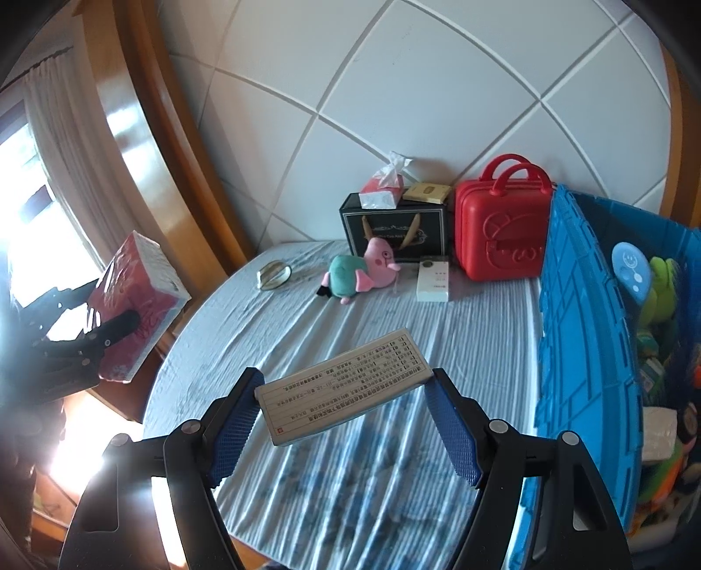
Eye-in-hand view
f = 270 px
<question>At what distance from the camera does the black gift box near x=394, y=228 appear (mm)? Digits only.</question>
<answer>676</answer>
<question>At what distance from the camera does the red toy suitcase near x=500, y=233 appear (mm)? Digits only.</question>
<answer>499</answer>
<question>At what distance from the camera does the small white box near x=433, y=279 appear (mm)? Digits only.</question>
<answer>628</answer>
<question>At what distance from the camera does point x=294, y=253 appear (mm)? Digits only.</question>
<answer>937</answer>
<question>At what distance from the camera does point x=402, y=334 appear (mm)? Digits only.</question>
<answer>114</answer>
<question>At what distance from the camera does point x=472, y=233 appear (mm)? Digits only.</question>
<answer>526</answer>
